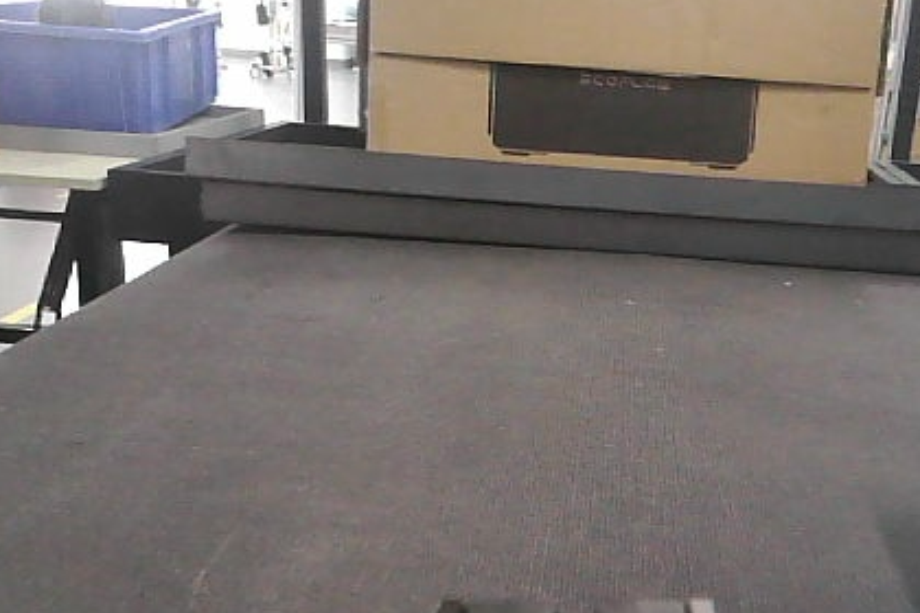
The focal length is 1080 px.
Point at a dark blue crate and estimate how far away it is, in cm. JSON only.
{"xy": [77, 66], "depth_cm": 152.3}
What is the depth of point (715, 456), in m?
0.581
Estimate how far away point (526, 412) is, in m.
0.624
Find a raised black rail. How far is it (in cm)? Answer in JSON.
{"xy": [710, 215], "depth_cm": 99.0}
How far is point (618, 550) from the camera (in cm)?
47.9
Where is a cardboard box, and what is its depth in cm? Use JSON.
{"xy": [623, 40], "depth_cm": 96.7}
